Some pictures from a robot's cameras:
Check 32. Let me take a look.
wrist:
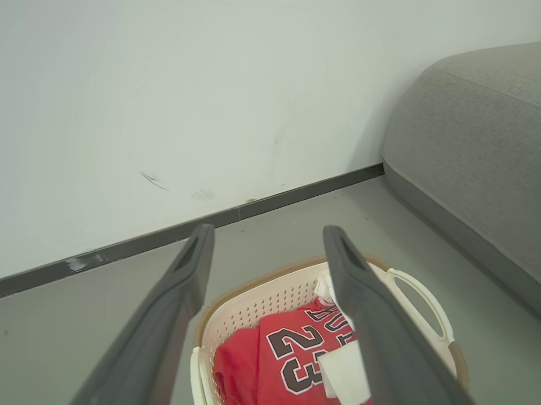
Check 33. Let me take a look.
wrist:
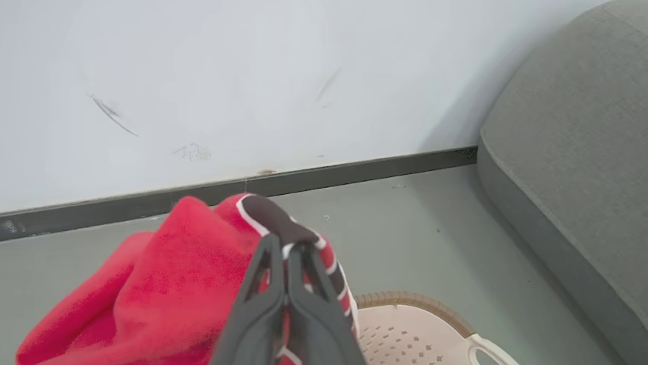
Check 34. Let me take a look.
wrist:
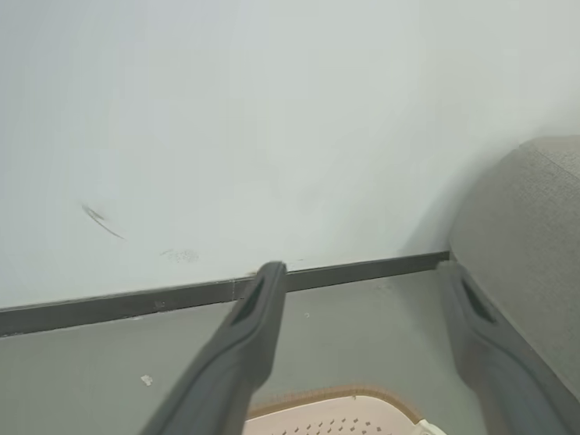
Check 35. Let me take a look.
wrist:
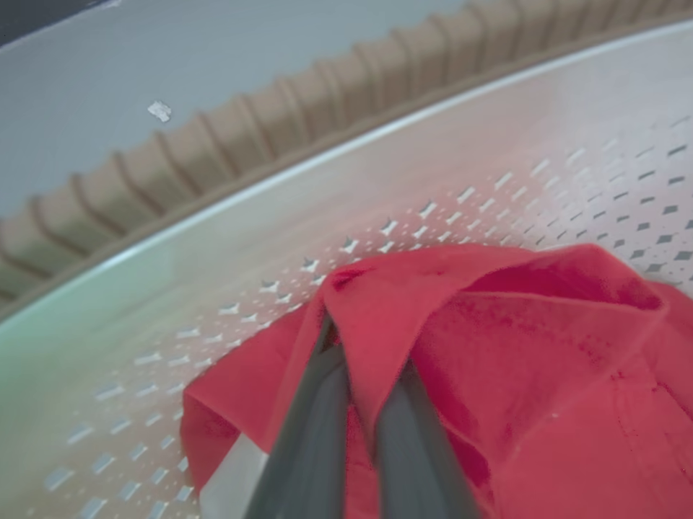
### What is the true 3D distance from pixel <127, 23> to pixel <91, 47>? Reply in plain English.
approx 0.030 meters

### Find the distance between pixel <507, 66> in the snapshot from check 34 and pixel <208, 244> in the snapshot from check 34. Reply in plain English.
I'd say 0.488 meters.

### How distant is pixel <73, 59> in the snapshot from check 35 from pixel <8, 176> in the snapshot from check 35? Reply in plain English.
About 0.092 meters.

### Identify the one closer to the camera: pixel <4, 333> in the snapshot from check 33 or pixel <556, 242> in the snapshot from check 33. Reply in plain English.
Pretty sure it's pixel <4, 333> in the snapshot from check 33.

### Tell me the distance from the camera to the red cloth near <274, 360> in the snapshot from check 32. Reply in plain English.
Maybe 0.370 meters.

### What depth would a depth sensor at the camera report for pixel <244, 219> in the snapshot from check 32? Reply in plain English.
Looks like 0.682 meters.

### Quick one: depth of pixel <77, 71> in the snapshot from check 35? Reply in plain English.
Around 0.244 meters.

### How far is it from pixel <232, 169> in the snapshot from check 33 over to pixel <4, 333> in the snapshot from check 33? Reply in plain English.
I'd say 0.329 meters.

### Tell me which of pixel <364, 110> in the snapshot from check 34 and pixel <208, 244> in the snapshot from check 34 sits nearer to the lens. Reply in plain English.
Should be pixel <364, 110> in the snapshot from check 34.

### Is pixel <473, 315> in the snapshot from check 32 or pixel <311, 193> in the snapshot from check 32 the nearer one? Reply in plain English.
That would be pixel <473, 315> in the snapshot from check 32.

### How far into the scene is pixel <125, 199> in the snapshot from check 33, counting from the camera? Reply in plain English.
Somewhere near 0.491 meters.

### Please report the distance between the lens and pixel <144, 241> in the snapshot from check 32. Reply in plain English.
Maybe 0.601 meters.

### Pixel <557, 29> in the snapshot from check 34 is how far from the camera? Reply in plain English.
I'd say 0.469 meters.

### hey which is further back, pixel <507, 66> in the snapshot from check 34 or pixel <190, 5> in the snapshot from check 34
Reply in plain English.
It would be pixel <507, 66> in the snapshot from check 34.

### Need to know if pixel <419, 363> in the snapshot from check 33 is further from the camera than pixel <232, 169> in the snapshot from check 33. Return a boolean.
False

